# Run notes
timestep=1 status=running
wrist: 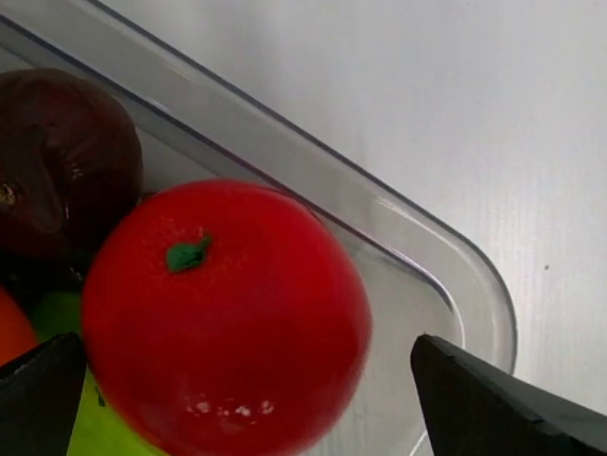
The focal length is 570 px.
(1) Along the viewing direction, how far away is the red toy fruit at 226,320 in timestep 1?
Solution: 12.0 cm
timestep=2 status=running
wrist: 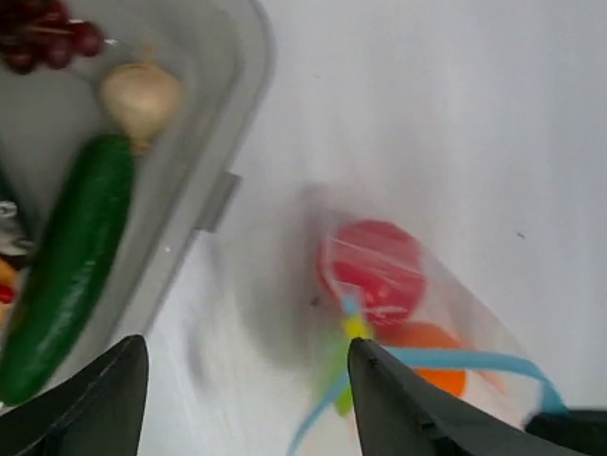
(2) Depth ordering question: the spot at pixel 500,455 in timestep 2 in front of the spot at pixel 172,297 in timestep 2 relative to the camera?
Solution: yes
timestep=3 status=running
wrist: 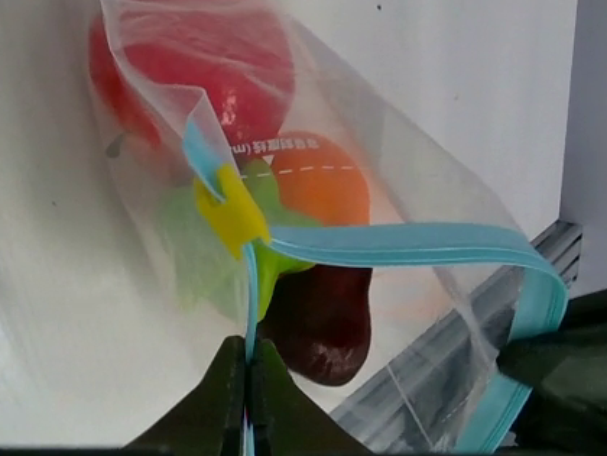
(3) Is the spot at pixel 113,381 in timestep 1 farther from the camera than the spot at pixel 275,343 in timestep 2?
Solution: no
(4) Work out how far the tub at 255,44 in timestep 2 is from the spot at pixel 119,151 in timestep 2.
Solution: 10.0 cm
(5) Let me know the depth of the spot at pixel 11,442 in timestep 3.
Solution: 22.8 cm
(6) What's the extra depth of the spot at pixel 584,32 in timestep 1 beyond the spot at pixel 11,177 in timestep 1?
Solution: 11.4 cm
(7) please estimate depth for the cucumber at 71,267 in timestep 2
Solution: 31.1 cm
